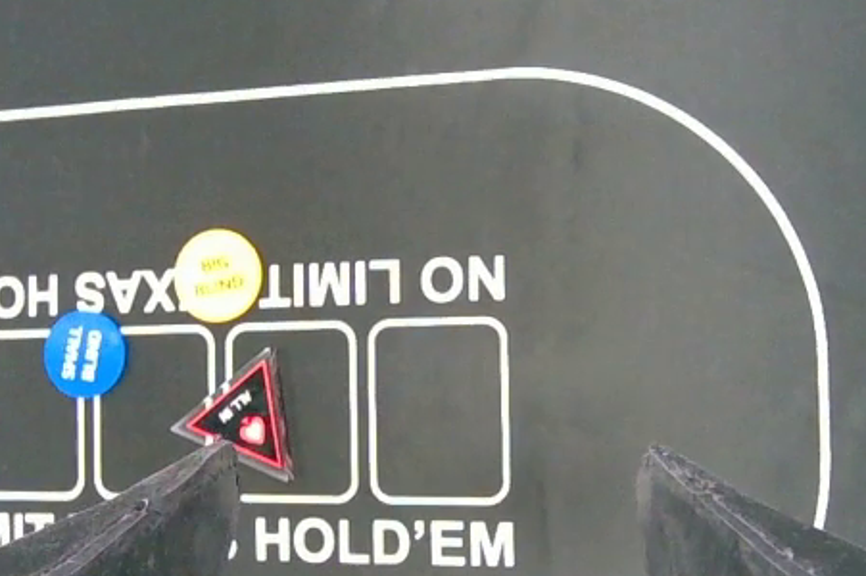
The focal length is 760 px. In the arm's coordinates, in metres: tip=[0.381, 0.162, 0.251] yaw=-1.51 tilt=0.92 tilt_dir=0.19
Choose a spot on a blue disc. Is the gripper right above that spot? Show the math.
Blue disc: at (83, 350)
Where the gripper would land: (517, 424)
Error right in the image ~ -0.239 m
Error up in the image ~ 0.041 m
Image right, in the arm's axes = (cos(yaw), sin(yaw)) = (cos(-1.51), sin(-1.51)) = (0.061, -0.998)
Image up, in the arm's axes = (-sin(yaw), cos(yaw)) = (0.998, 0.061)
Move = error right * image right + error up * image up = -0.239 * (0.061, -0.998) + 0.041 * (0.998, 0.061) = (0.026, 0.241) m
Target = tip + move = (0.381, 0.162) + (0.026, 0.241) = (0.407, 0.403) m
Distance to move = sqrt(0.026**2 + 0.241**2) = 0.242 m
Lined up (within 0.02 m)? 0.242 >= 0.02, so no
